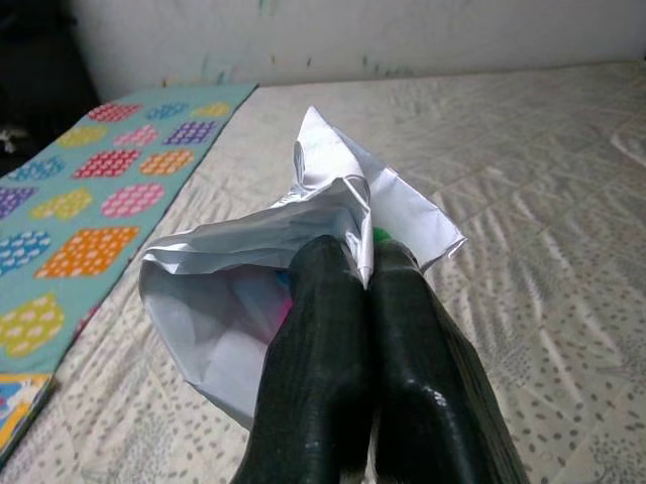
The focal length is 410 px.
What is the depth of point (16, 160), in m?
1.210
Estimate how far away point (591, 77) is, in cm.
111.4
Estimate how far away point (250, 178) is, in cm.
83.5
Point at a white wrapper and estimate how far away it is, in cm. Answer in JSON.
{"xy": [214, 289], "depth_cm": 10.5}
